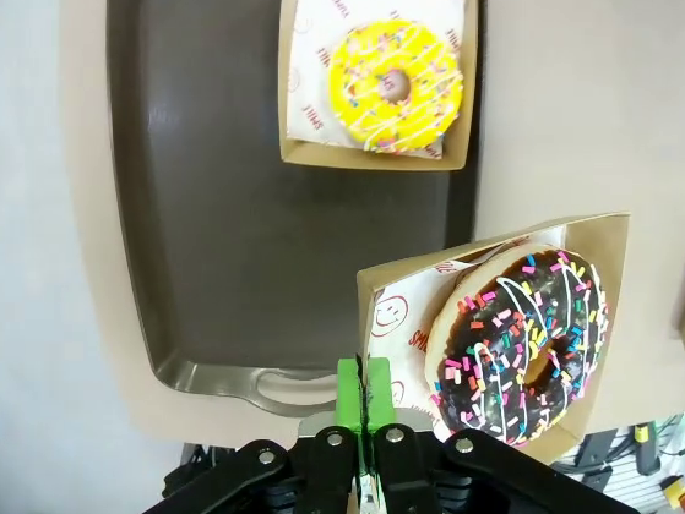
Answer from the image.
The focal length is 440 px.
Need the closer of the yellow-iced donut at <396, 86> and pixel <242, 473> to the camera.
pixel <242, 473>

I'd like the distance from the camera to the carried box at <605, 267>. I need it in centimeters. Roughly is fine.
roughly 19 centimeters

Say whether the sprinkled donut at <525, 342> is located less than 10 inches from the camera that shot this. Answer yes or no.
yes

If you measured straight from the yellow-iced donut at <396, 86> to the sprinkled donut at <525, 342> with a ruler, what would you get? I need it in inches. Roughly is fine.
roughly 8 inches

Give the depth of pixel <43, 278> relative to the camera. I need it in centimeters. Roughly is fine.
roughly 134 centimeters

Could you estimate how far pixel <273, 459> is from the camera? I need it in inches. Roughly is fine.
roughly 4 inches

